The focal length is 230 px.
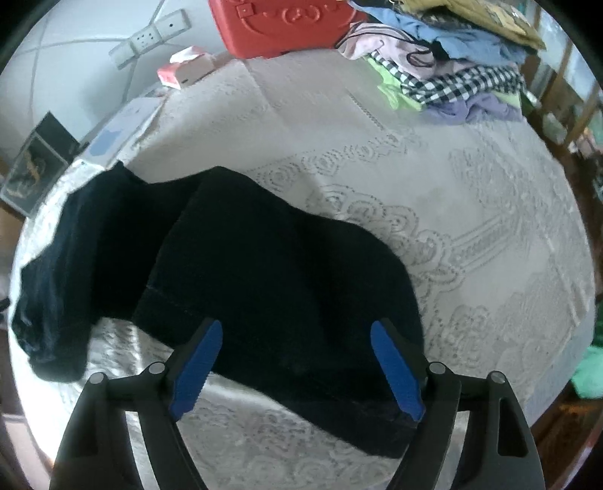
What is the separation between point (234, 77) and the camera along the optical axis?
30.8cm

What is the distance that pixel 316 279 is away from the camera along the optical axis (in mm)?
165

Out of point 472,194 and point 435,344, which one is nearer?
point 435,344

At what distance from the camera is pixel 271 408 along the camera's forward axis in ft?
0.49

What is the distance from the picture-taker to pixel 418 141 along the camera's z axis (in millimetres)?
211

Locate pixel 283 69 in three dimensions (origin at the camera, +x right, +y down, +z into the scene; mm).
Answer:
(-24, -310, 295)

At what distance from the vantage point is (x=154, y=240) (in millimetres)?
183

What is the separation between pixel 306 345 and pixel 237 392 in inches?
2.89

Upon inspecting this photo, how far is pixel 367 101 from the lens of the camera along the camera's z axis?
0.24m

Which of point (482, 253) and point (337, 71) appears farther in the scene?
point (337, 71)

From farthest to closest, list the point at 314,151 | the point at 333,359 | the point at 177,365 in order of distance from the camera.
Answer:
the point at 314,151 > the point at 333,359 > the point at 177,365

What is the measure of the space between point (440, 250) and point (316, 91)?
10.04 inches

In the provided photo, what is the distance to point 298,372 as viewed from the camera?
14.0 centimetres

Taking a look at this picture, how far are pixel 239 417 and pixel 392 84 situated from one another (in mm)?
406

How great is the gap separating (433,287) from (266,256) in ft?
0.44

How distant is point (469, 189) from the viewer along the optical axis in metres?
0.18

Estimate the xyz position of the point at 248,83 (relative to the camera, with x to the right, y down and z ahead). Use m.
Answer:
(-0.081, -0.280, 0.293)

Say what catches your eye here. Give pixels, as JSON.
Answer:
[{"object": "red case", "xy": [279, 22]}]
